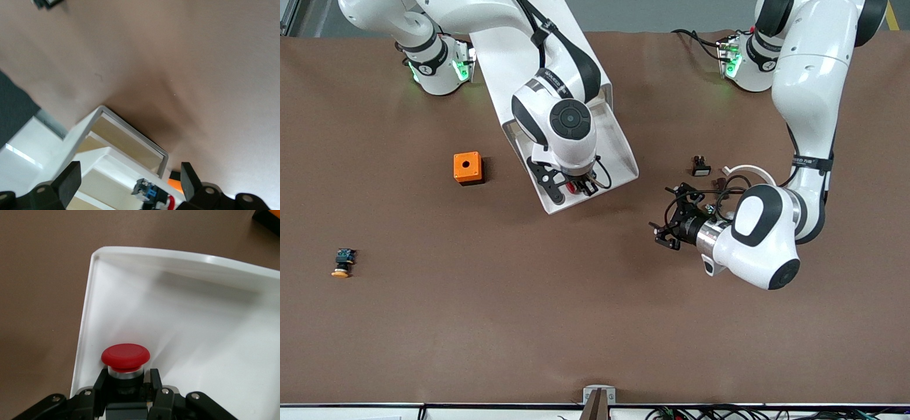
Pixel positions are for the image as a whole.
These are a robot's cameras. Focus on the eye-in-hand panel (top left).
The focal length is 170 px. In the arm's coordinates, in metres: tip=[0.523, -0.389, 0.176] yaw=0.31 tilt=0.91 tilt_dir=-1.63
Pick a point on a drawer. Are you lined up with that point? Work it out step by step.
Drawer: pixel (131, 140)
Spot straight below the gripper: (182, 60)
Gap right in the picture ≈ -0.101 m
Gap up in the picture ≈ -0.318 m
Picture right, in the arm's axes = (cos(yaw), sin(yaw)) = (cos(0.31), sin(0.31)) = (0.952, 0.305)
Picture up, in the arm's axes = (-sin(yaw), cos(yaw)) = (-0.305, 0.952)
Move = gap right × picture right + gap up × picture up = -0.101 × (0.952, 0.305) + (-0.318) × (-0.305, 0.952) = (0.001, -0.334) m
Goal = tip + move = (0.523, -0.389) + (0.001, -0.334) = (0.524, -0.723) m
Length of the move = √(0.001² + (-0.334)²) = 0.334 m
Lined up (within 0.02 m)? 0.334 ≥ 0.02, so no
